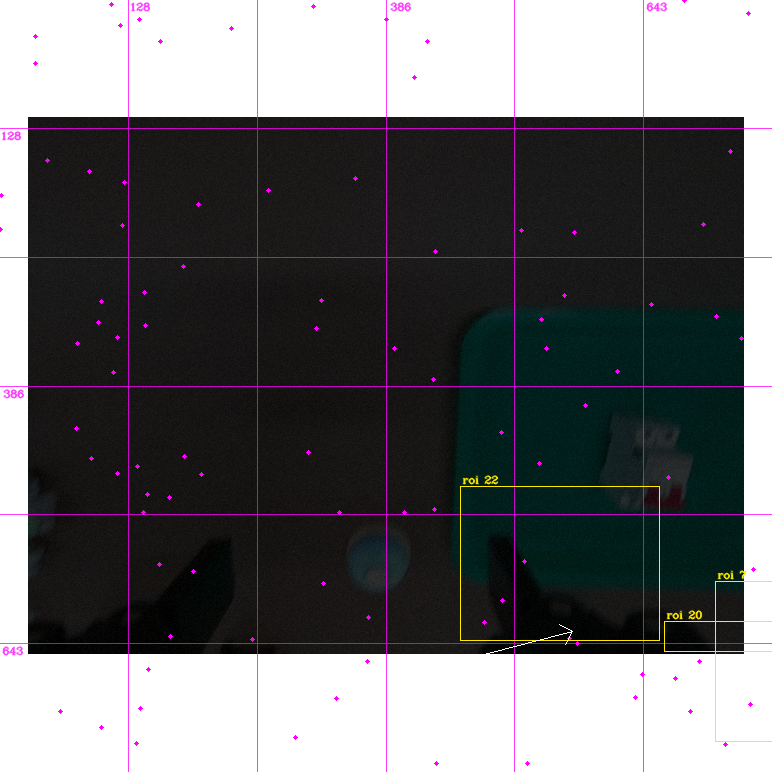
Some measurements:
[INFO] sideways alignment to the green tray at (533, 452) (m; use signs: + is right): +0.150
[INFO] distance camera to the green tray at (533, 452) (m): 0.409
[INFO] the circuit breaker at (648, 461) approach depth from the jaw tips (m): 0.171
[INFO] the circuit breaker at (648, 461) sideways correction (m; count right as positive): +0.217
